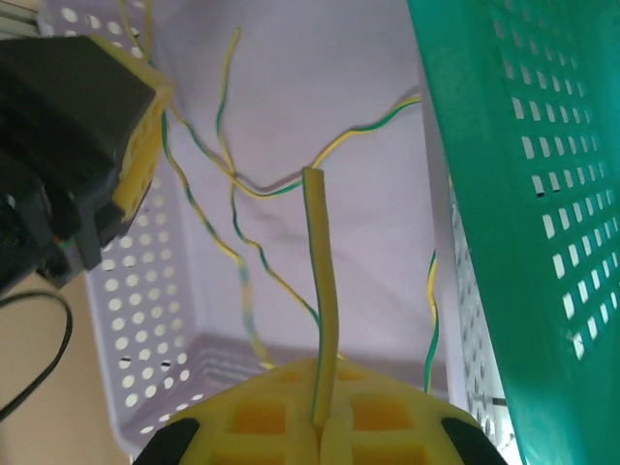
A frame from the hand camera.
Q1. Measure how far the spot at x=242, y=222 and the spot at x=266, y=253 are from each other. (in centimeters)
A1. 3.1 cm

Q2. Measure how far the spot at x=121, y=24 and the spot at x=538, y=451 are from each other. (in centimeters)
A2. 35.5 cm

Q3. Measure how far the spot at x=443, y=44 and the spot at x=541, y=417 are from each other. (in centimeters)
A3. 9.0 cm

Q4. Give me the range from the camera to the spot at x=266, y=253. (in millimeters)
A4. 273 mm

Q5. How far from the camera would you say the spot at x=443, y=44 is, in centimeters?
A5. 9.0 cm

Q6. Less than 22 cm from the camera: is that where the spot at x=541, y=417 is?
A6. yes

